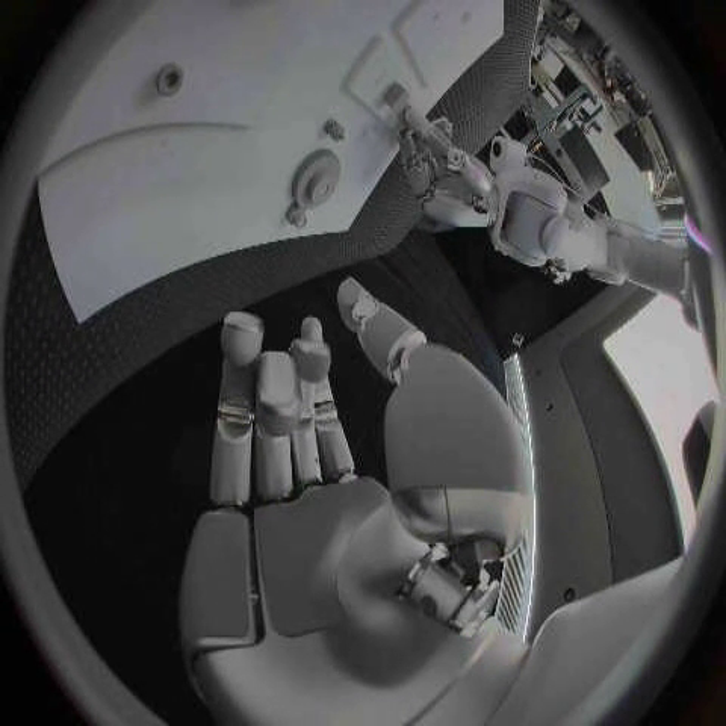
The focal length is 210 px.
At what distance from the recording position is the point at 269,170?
0.473 feet

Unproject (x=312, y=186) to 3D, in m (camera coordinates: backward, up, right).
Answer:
(-0.179, 0.145, -0.047)

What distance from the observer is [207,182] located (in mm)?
107

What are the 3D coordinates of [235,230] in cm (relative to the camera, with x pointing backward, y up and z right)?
(-16.9, 10.7, -12.4)

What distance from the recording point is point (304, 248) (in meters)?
0.314

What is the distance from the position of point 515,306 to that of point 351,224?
3.324 meters

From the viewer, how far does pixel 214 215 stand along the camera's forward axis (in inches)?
5.31

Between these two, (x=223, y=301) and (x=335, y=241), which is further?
(x=335, y=241)

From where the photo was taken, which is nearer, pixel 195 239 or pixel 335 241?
pixel 195 239

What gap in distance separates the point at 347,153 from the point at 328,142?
0.125ft

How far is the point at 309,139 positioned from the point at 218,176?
0.088 m

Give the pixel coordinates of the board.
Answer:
(227, 153)

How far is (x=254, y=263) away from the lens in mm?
242

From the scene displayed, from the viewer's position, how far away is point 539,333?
2.501 m

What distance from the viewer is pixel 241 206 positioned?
0.499 ft

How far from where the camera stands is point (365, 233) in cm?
45.2

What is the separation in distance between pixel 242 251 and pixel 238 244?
1.9 cm

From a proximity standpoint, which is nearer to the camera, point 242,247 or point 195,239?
point 195,239
